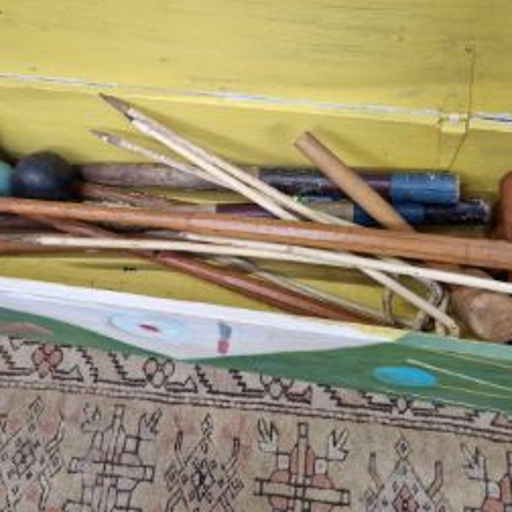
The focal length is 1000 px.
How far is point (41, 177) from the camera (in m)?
1.343
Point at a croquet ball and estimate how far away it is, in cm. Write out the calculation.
Pixel: (43, 177)
Endpoints: (13, 175), (72, 179)
Apparent span = √((72 − 13)² + (179 − 175)²) = 59 px
True span ≈ 8.0 cm
Depth = focal length × true span ÷ apparent span = 1000 × 8.0 ÷ 59 = 135.6 cm
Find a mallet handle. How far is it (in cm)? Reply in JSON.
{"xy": [267, 232], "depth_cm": 120.2}
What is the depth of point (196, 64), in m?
1.237
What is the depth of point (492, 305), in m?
1.158
